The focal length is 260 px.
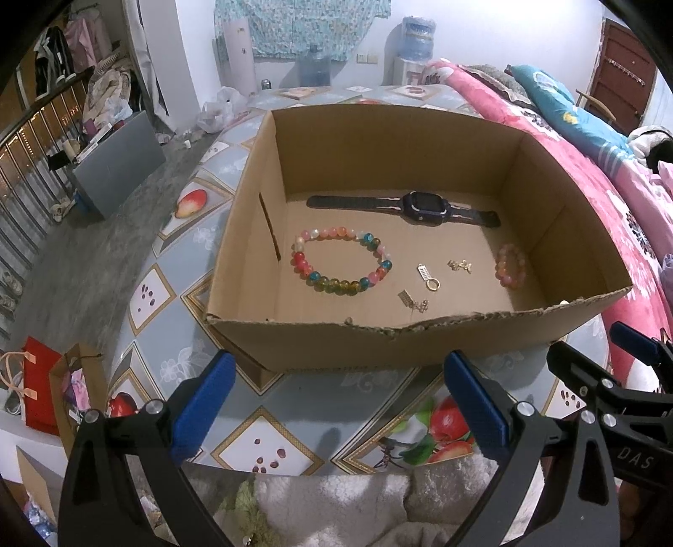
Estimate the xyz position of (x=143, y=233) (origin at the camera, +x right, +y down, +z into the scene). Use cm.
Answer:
(-90.5, -23.5, 94.6)

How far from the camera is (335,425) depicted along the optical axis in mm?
175

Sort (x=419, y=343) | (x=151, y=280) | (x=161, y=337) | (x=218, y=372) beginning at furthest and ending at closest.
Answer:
1. (x=151, y=280)
2. (x=161, y=337)
3. (x=419, y=343)
4. (x=218, y=372)

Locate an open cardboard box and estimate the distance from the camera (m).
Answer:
[379,341], 0.115 m

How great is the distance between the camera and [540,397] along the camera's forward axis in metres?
0.17

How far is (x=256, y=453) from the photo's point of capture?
16.3 centimetres

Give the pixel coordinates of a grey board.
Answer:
[118,163]

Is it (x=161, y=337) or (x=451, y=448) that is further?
(x=161, y=337)

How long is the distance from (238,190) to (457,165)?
0.26 metres

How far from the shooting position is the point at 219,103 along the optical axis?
1318mm

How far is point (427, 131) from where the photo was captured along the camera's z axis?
0.771 ft

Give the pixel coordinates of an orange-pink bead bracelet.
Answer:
(510, 264)

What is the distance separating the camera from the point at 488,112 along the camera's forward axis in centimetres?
45.9

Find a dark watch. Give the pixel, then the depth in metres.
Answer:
(425,205), 0.272 metres

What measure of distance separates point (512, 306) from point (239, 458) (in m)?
0.29

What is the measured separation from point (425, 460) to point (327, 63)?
2294 millimetres

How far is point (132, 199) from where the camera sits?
1.09 m

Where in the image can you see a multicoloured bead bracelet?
(341, 262)

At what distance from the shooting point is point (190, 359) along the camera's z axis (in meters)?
0.20

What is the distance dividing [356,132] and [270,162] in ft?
0.32

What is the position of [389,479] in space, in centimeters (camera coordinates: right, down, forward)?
(4.1, 15.3, 15.7)

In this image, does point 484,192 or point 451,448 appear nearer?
point 451,448
